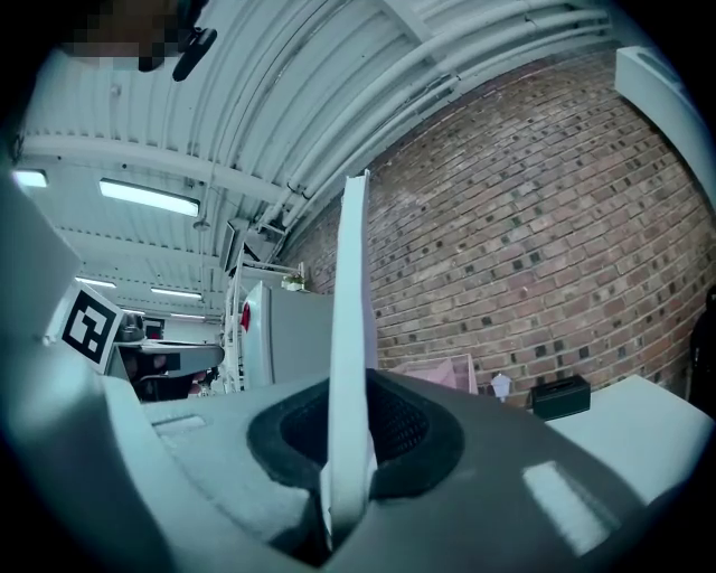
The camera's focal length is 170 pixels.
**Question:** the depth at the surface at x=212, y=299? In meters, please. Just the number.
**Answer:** 3.502

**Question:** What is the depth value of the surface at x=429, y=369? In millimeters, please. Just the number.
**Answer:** 741

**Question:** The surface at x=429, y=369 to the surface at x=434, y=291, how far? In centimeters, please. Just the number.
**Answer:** 38.3

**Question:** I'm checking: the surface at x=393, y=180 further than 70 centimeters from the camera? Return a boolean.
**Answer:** True

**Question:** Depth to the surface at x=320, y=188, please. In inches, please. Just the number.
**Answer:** 54.2

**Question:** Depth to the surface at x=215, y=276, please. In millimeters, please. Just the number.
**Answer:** 3084

